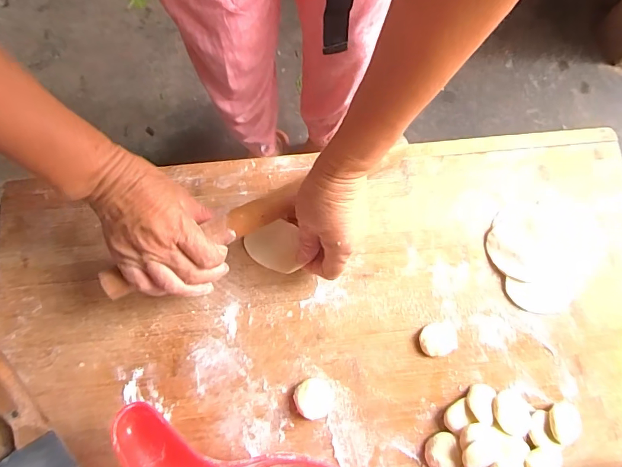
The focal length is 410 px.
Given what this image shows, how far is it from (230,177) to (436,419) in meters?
0.31

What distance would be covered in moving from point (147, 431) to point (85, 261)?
0.18m

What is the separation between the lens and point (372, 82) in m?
0.29

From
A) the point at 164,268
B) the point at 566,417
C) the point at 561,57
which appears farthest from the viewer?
the point at 561,57

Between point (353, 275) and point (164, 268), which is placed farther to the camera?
point (353, 275)

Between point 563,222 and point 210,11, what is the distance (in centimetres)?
46.9

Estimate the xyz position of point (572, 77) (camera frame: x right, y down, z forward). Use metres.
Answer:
(0.676, -0.403, 1.068)

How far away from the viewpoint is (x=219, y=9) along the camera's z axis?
1.659ft

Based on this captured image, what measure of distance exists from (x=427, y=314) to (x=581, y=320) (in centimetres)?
15.2

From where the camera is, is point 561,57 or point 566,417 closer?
point 566,417

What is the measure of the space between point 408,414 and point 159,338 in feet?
0.81

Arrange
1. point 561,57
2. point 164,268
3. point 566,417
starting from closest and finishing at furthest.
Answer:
point 164,268, point 566,417, point 561,57

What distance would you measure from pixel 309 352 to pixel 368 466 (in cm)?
11.3

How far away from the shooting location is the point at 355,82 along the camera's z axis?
0.67 meters

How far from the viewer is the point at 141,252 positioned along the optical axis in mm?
332

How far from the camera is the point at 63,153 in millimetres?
298

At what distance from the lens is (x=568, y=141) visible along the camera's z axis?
45.0 cm

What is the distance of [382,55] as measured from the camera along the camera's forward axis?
0.903 feet

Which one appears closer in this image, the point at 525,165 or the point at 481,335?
the point at 481,335

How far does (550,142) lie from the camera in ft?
1.48

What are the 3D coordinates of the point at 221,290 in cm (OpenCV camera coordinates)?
(-8.8, 5.6, 40.6)

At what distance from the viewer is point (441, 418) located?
1.260ft

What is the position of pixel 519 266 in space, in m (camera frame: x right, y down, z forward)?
(0.206, 0.033, 0.408)
